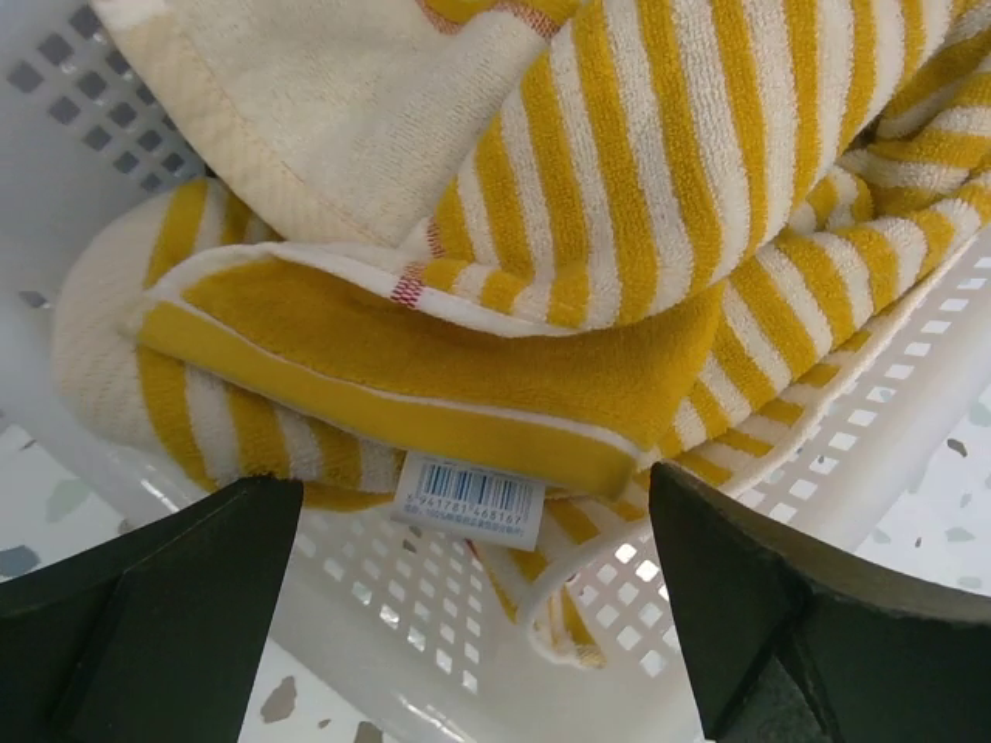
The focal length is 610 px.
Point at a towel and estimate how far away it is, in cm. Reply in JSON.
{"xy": [678, 217], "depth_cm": 14.3}
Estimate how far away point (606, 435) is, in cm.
14.3
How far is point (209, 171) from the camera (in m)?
0.202
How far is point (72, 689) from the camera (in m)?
0.069
